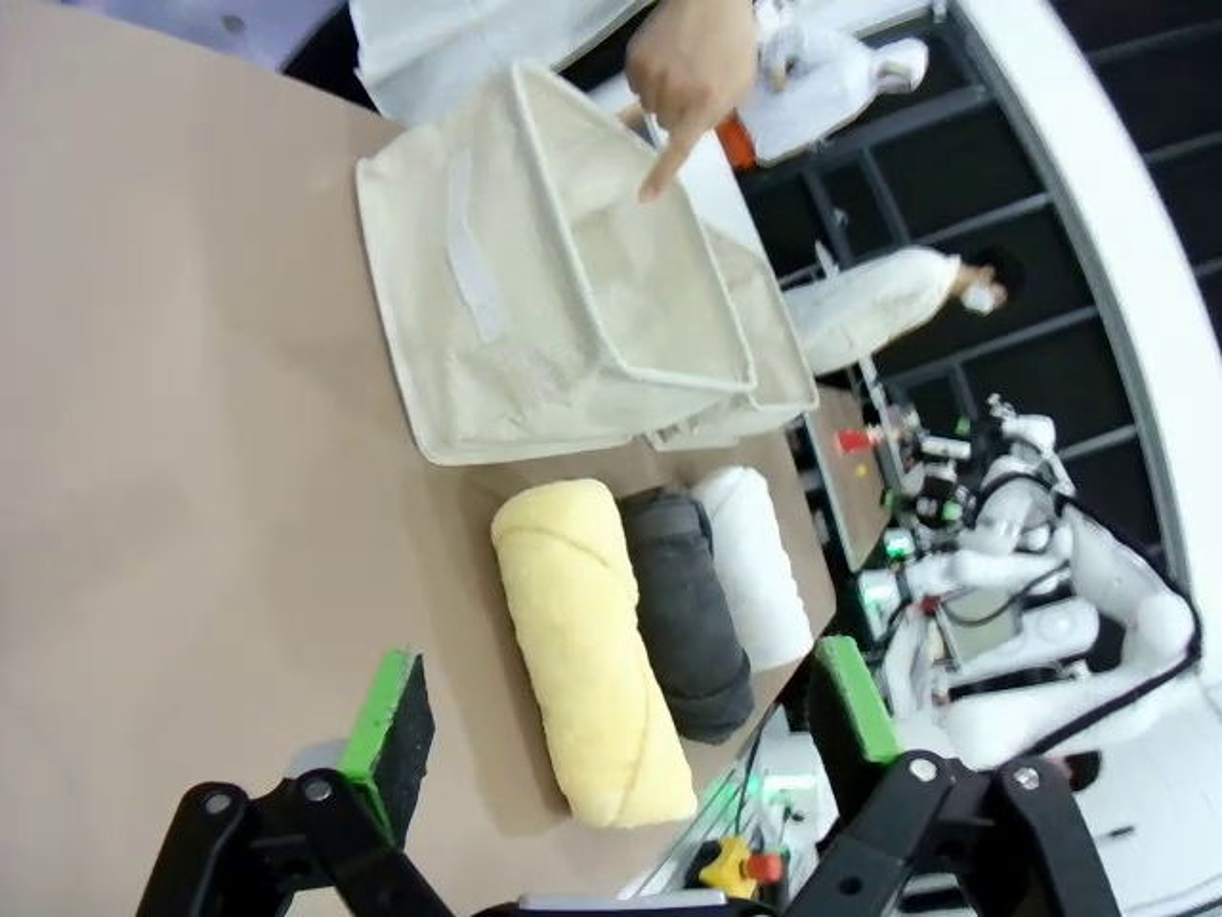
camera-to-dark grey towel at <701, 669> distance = 0.507 metres.
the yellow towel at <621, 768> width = 0.070 metres.
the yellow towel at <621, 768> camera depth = 0.375 metres.
